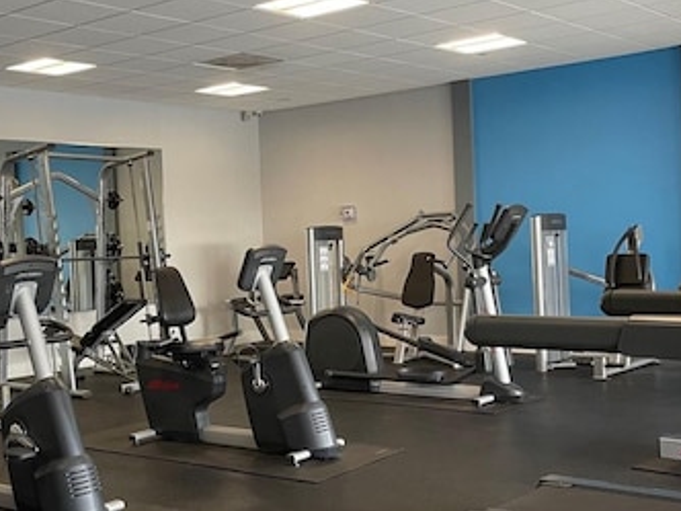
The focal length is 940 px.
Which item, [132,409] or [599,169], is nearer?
[132,409]

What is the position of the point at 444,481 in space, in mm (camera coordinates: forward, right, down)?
(4630, 490, 1087)

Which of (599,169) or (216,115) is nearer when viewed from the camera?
(599,169)

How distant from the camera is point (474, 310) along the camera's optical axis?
767 centimetres

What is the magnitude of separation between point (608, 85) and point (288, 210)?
380cm

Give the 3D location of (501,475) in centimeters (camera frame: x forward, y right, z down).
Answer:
(472, 78, 107)

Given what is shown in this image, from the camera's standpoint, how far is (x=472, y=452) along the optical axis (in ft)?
17.2

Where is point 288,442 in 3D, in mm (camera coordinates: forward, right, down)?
(5039, -284, 999)

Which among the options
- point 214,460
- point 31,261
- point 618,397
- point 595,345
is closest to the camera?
point 595,345

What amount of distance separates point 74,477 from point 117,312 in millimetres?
3487

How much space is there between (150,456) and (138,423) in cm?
108

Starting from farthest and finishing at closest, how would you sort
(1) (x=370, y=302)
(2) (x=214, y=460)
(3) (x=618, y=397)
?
(1) (x=370, y=302) > (3) (x=618, y=397) > (2) (x=214, y=460)

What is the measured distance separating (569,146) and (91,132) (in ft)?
15.2

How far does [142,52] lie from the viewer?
285 inches

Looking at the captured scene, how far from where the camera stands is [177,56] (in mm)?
7520

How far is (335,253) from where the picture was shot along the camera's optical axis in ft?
27.9

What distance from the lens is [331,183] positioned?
10.6 metres

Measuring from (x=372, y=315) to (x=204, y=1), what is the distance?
5180 mm

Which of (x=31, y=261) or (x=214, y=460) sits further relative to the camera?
(x=214, y=460)

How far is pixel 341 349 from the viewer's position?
289 inches

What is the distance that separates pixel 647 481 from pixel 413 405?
2429 millimetres

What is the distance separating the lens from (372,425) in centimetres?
609

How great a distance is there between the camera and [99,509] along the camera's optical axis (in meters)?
3.89
